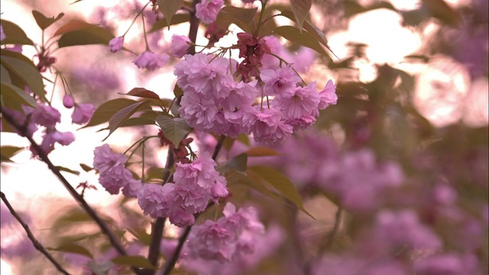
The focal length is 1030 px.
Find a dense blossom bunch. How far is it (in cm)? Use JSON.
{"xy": [247, 99], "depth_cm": 85.0}
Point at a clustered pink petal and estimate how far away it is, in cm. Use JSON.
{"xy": [226, 235], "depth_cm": 99.1}
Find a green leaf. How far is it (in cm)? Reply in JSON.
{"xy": [280, 185], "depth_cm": 100.0}
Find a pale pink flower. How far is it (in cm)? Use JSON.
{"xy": [150, 60], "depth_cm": 100.0}
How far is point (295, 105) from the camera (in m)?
0.859
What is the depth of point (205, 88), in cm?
83.4
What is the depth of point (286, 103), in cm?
86.1
